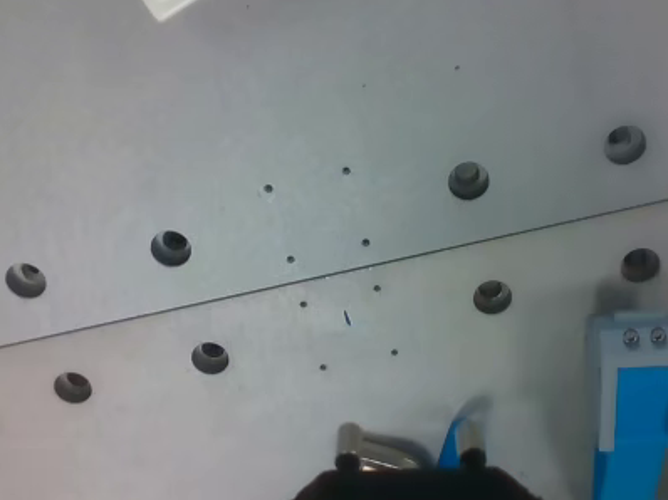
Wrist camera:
Can you tell how far the spot at x=600, y=368 is from the camera? In centimeters, please. Digits only.
45.4
Estimate the distance between the camera and the spot at x=360, y=161. In centimeters, please. Digits only.
45.5
I want to know how far the spot at x=425, y=447 is from the camera. In centimeters, please. Digits only.
51.8
